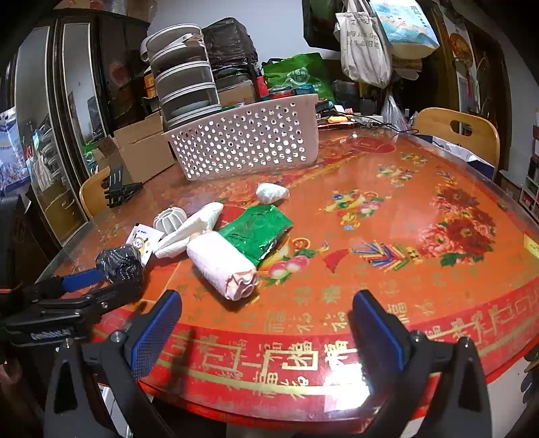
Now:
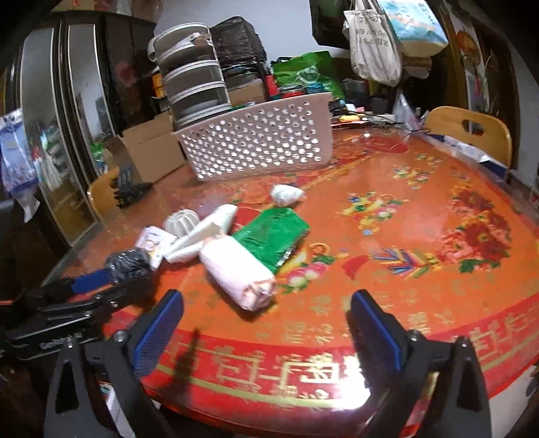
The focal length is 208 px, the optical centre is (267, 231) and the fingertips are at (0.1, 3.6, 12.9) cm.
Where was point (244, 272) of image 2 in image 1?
[229, 265]
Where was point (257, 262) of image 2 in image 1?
[241, 256]
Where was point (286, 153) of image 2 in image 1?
[272, 152]
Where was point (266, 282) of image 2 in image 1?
[248, 273]
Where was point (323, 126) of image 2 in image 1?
[309, 126]
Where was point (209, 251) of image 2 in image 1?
[195, 246]
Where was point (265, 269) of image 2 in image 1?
[248, 262]
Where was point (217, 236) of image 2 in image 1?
[203, 231]
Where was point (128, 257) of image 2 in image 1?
[119, 254]
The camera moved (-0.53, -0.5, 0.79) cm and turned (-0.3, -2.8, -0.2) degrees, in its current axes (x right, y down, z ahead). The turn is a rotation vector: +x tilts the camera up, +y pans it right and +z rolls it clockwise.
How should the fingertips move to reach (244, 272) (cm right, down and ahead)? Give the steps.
In image 1: (229, 265)
Lens distortion: small
With the camera's turn undone = (229, 265) rotated by (0.3, 2.8, 0.2) degrees = (239, 264)
Disparity in y = 264 - 272 = -8 px, too small to triangulate
Estimated depth: about 13.3 cm
Right of the camera = (x - centre x) * depth / focal length = (244 - 267) * 13.3 / 208 = -1.5 cm
Down from the camera = (y - centre y) * depth / focal length = (272 - 231) * 13.3 / 208 = 2.6 cm
From the fingertips = (right, down, depth) - fingertips = (-1.5, 2.6, 13.3) - (0.1, 3.6, 12.9) = (-1.6, -1.0, 0.4) cm
Would closing now pinch that exact spot? maybe
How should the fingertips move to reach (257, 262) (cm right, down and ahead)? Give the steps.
In image 1: (241, 256)
Lens distortion: small
With the camera's turn undone = (241, 256) rotated by (0.3, 2.8, 0.2) degrees = (251, 255)
Disparity in y = 255 - 262 = -7 px, too small to triangulate
Estimated depth: about 14.0 cm
Right of the camera = (x - centre x) * depth / focal length = (257 - 267) * 14.0 / 208 = -0.7 cm
Down from the camera = (y - centre y) * depth / focal length = (262 - 231) * 14.0 / 208 = 2.1 cm
From the fingertips = (right, down, depth) - fingertips = (-0.7, 2.1, 14.0) - (0.1, 3.6, 12.9) = (-0.8, -1.5, 1.1) cm
Would closing now pinch that exact spot? maybe
